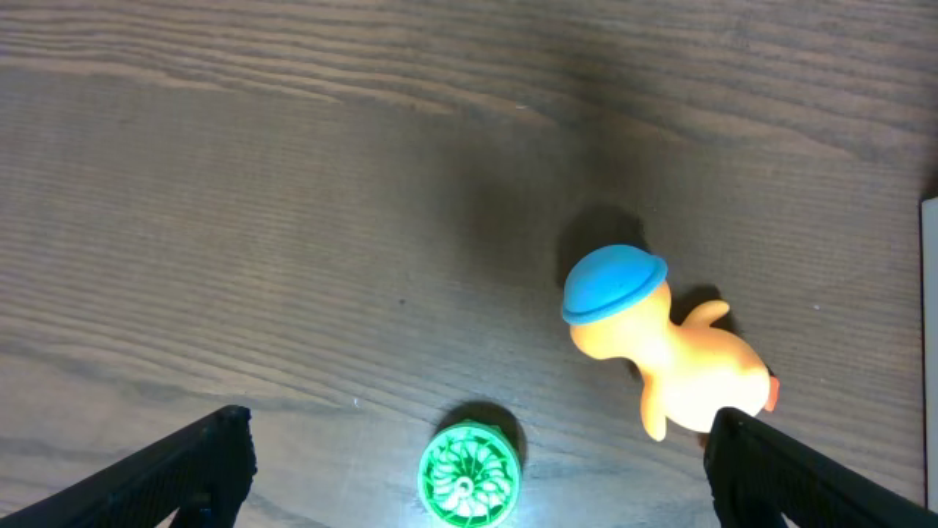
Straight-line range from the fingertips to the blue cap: 13.9 centimetres.
